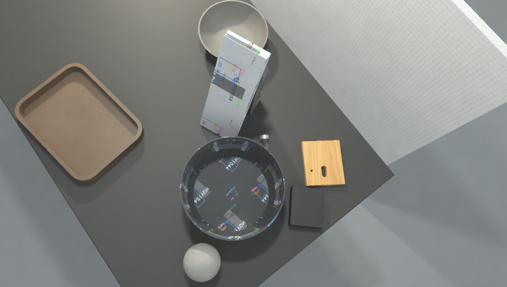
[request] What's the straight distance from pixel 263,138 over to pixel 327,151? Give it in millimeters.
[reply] Approx. 138 millimetres.
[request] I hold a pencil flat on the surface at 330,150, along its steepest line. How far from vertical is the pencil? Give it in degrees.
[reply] Approx. 90 deg.
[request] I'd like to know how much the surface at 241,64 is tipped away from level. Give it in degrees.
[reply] Approx. 69 deg.
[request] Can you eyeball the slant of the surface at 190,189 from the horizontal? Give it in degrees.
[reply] Approx. 63 deg.
